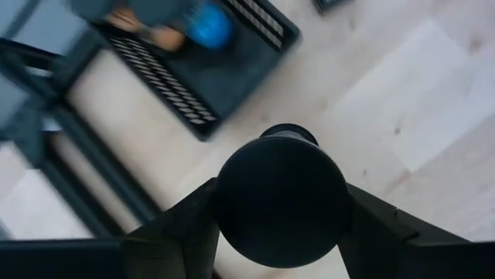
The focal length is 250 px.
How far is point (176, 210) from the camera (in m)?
0.074
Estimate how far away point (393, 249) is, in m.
0.062
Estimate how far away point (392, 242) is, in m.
0.062
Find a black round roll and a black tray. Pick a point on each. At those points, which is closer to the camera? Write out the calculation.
Black round roll: at (282, 198), depth ≈ 8.3 cm
Black tray: at (202, 80), depth ≈ 24.4 cm
Compare the depths: 8.3 < 24.4
Closer to the camera: black round roll
